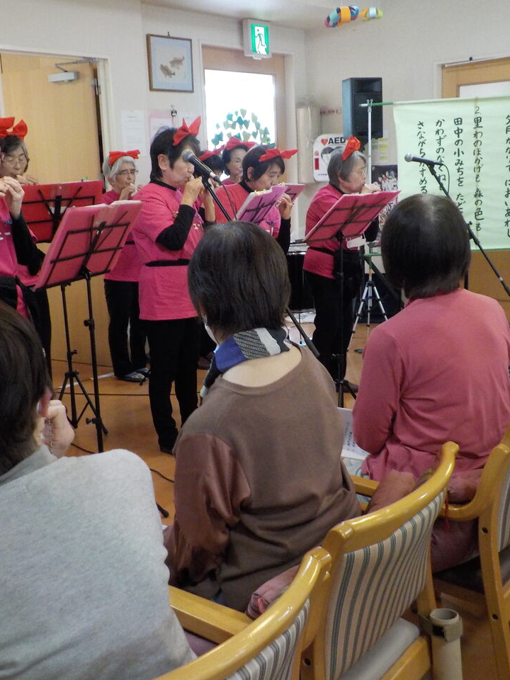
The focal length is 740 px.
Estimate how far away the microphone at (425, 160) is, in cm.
403.9
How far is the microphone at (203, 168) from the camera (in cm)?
299.8
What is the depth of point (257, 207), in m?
3.414
